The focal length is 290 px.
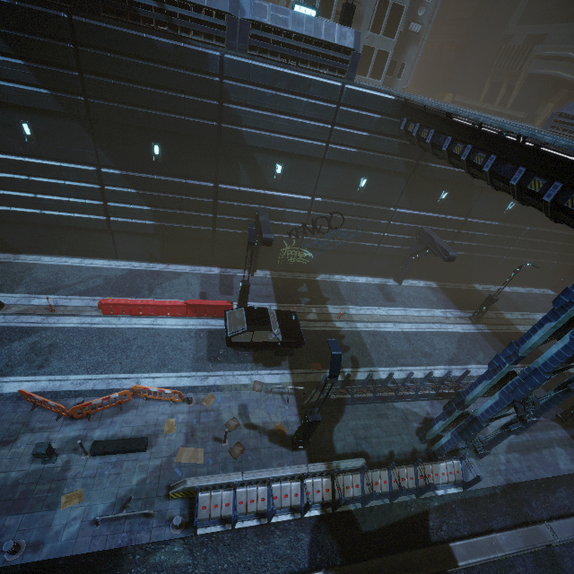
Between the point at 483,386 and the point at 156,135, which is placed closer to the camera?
the point at 483,386

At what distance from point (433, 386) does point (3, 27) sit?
25.2m

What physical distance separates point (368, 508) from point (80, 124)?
21.1 meters

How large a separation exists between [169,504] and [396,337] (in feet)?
48.2

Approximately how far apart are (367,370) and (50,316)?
55.0 feet

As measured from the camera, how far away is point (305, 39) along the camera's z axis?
13.5m

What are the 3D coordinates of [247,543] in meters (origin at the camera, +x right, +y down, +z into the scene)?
(-1.36, 8.75, 9.77)

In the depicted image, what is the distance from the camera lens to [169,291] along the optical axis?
17.5 metres

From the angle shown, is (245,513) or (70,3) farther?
(70,3)

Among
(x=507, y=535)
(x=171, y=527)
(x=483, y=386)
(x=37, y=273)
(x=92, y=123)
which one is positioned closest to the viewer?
(x=171, y=527)

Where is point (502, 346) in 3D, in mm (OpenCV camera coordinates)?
(15020, 4153, 19984)

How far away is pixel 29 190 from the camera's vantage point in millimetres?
15164

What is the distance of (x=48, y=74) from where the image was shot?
12414 mm

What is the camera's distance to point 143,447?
10492 millimetres

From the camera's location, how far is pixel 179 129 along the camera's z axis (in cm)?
1452

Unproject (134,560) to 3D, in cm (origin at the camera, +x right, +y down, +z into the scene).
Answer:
(-473, 845, 888)

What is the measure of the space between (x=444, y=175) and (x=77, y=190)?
71.7ft

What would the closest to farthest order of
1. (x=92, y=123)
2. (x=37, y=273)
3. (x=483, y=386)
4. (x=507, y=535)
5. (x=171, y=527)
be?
(x=171, y=527) → (x=483, y=386) → (x=507, y=535) → (x=92, y=123) → (x=37, y=273)

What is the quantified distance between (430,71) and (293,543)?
54.5 m

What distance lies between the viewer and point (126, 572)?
8.80 meters

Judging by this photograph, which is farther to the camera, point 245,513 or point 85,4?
point 85,4

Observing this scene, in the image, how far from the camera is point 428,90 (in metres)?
42.1

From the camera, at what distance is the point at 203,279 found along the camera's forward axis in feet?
62.4
